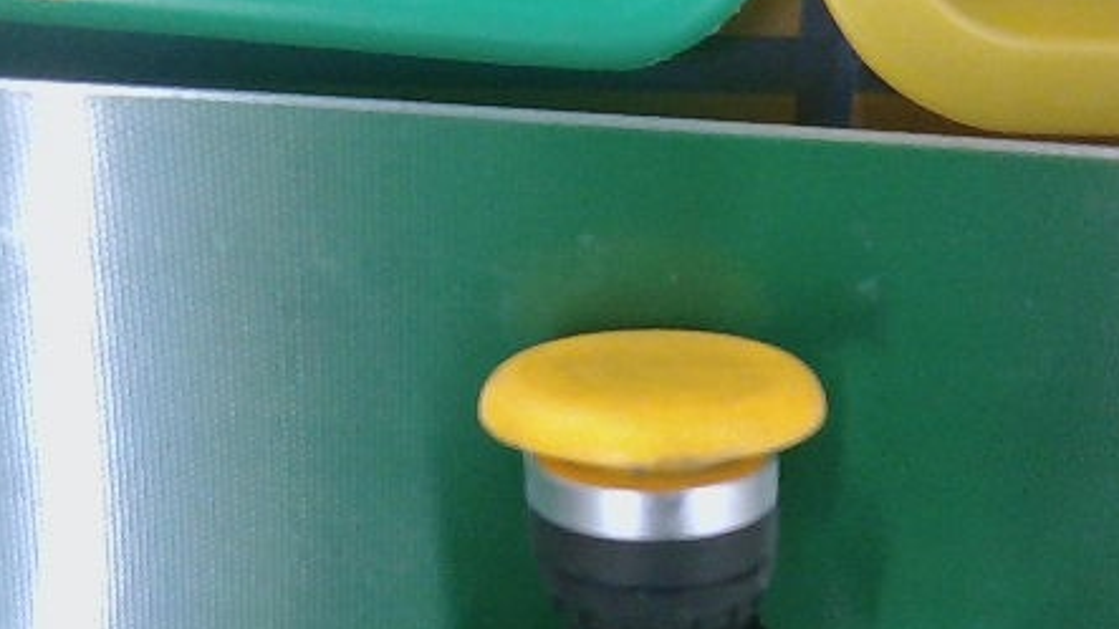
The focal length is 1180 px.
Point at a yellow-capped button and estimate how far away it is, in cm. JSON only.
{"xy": [655, 400], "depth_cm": 13.3}
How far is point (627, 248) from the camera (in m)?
0.149
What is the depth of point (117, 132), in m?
0.145
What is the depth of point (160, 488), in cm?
15.6
